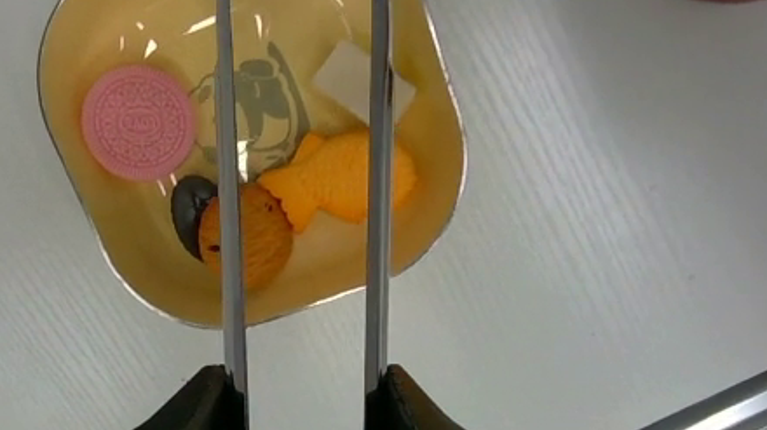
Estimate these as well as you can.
Measured against the claw, the pink round cookie lies left.
The axial distance from the jaws to the pink round cookie is 14.2cm.
